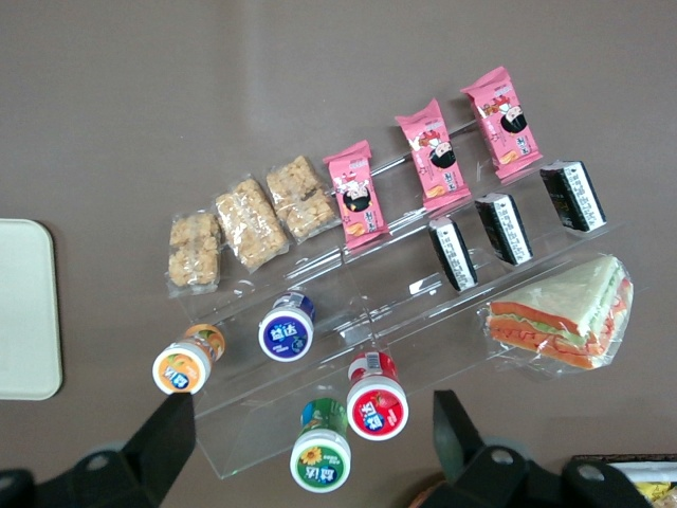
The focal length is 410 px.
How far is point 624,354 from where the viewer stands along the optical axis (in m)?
0.59

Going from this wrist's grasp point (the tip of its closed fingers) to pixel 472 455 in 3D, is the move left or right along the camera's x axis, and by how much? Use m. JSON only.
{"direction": "right", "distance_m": 0.042}

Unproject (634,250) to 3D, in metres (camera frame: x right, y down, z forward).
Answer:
(0.405, -0.006, 0.562)

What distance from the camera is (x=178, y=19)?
533 mm

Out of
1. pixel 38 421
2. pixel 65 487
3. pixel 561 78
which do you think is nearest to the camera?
pixel 65 487

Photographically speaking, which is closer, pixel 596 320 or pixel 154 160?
pixel 596 320

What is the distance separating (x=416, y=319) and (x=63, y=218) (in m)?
0.52

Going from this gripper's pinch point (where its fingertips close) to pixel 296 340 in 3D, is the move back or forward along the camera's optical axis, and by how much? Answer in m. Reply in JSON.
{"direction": "forward", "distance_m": 0.263}

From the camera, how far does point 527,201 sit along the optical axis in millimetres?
553

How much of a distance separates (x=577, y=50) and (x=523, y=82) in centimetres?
8.0

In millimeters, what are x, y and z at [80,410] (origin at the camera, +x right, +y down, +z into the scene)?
(-397, 236, 611)

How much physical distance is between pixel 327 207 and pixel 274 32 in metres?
0.25

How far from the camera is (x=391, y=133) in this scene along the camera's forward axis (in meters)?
0.55

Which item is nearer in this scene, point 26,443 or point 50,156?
point 50,156

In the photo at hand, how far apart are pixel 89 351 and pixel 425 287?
1.650ft

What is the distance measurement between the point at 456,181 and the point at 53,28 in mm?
564

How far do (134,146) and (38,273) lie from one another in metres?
0.23

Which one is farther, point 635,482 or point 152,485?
point 635,482

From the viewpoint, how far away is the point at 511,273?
0.44m

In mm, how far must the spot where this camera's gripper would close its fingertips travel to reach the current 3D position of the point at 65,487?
83

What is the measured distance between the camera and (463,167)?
555 millimetres

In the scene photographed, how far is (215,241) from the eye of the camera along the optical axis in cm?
54.1

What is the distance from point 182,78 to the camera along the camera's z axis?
21.39 inches

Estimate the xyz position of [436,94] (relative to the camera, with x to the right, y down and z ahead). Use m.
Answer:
(0.125, -0.214, 0.544)

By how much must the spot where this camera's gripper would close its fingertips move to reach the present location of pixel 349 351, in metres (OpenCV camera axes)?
(0.019, 0.086, 0.431)

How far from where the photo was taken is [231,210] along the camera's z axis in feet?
1.77

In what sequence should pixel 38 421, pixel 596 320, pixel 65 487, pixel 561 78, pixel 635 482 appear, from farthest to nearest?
1. pixel 38 421
2. pixel 635 482
3. pixel 561 78
4. pixel 596 320
5. pixel 65 487
